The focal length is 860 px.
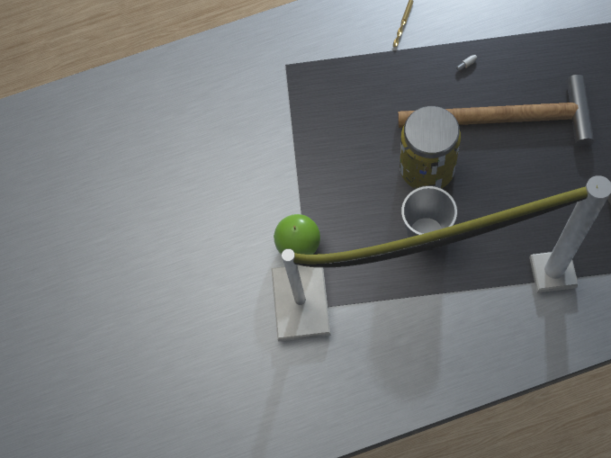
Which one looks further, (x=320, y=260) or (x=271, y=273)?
(x=271, y=273)

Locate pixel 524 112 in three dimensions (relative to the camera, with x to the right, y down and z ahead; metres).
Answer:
(0.329, -0.175, 1.305)

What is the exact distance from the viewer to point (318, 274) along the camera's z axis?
1.24 m

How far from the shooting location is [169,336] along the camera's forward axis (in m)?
1.24

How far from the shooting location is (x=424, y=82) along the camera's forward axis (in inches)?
53.82

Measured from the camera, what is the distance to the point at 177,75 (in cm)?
141.1

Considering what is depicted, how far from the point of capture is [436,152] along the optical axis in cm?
118.4

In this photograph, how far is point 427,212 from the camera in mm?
1260

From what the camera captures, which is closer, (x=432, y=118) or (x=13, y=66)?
(x=432, y=118)

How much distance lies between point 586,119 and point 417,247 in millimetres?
396

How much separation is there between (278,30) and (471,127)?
1.180 ft

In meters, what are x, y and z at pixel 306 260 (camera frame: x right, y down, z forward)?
(0.001, 0.039, 1.078)

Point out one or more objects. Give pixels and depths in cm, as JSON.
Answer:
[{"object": "cup", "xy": [427, 211], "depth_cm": 125.6}, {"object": "hammer", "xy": [533, 112], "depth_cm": 130.4}, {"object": "jar", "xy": [429, 148], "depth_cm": 118.8}]

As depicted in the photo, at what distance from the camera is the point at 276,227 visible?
48.83 inches

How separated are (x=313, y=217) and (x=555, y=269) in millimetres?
355

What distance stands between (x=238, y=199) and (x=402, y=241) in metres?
0.34

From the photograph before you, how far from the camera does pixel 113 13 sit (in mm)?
2397

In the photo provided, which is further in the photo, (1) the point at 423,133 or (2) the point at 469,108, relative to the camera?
(2) the point at 469,108
